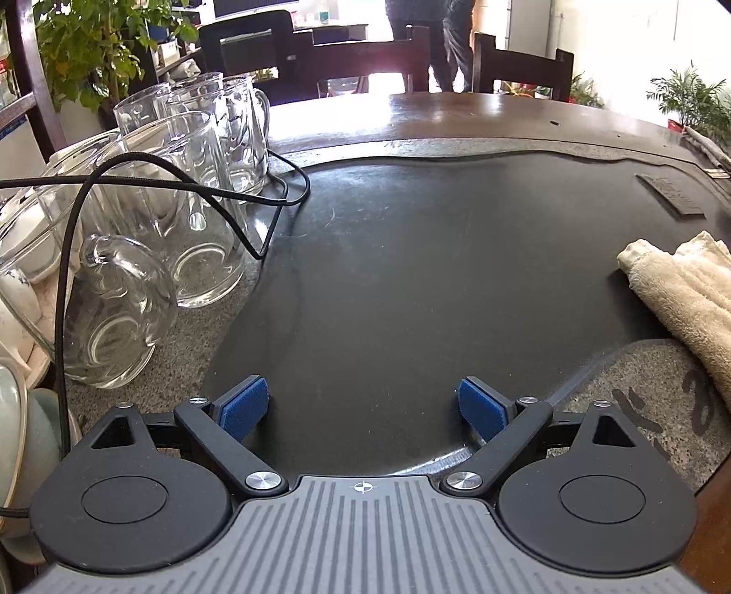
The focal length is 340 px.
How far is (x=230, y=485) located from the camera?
2.40 inches

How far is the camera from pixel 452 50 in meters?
2.014

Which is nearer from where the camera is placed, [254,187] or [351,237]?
[351,237]

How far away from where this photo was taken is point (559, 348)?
167mm

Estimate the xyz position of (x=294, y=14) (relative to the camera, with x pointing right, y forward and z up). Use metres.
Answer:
(-0.519, 1.849, 2.132)

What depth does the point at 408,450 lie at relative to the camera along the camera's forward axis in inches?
5.37

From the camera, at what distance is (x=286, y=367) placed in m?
0.167

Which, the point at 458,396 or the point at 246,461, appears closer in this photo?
the point at 246,461

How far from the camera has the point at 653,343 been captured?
159 millimetres

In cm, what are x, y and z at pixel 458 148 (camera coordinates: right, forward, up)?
(10.2, 33.3, 16.3)

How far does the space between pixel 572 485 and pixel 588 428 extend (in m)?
0.025

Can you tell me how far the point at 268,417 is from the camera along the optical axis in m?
0.148

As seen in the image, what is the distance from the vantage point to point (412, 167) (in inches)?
11.97

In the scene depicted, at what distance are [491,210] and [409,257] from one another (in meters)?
0.093

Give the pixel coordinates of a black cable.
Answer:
(183, 182)

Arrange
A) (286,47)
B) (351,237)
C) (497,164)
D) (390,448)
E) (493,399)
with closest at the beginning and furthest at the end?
1. (493,399)
2. (390,448)
3. (351,237)
4. (497,164)
5. (286,47)

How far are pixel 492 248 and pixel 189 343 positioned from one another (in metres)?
0.204

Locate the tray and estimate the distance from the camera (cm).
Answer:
[434,273], 21.0 cm

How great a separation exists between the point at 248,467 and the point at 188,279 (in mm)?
164
